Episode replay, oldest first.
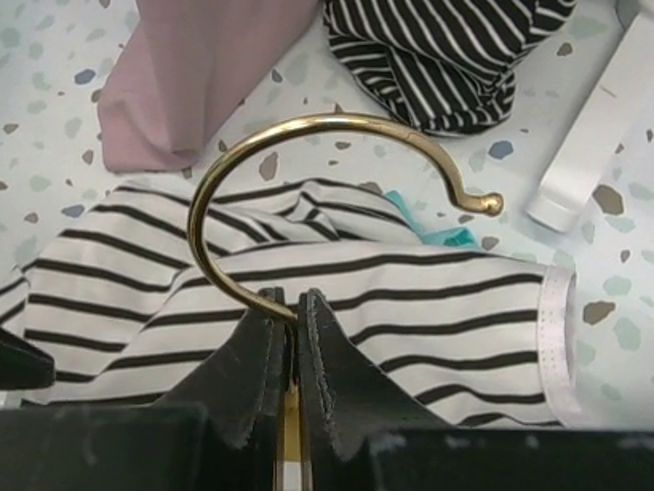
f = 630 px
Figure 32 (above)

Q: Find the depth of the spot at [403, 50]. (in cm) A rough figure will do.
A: 36
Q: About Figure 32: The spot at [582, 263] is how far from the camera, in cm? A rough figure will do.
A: 38
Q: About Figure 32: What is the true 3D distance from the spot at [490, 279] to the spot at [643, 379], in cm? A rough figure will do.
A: 15
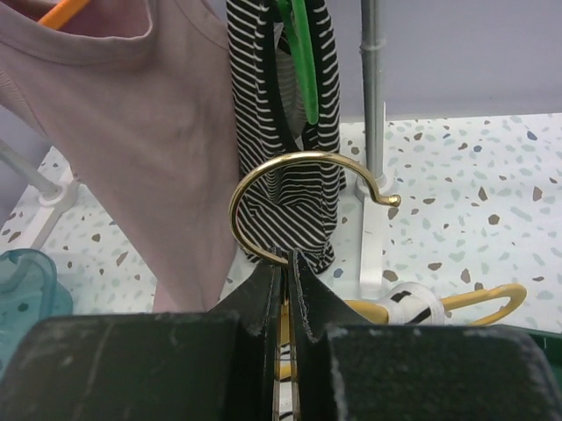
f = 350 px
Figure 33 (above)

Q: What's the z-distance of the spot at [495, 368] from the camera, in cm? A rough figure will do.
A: 3
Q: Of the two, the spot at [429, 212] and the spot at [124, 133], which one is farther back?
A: spot at [429, 212]
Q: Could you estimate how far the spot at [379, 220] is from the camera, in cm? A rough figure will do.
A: 50
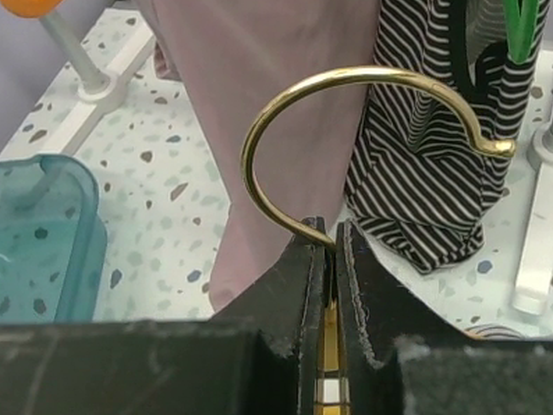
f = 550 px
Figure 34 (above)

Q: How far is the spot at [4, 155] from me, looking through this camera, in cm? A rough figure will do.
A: 75
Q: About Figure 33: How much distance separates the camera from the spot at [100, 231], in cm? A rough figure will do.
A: 60
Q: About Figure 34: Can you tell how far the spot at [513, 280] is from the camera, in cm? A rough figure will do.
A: 50
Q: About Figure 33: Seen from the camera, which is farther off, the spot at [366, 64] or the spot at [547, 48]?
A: spot at [547, 48]
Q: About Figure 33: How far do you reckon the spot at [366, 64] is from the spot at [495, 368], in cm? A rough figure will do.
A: 37
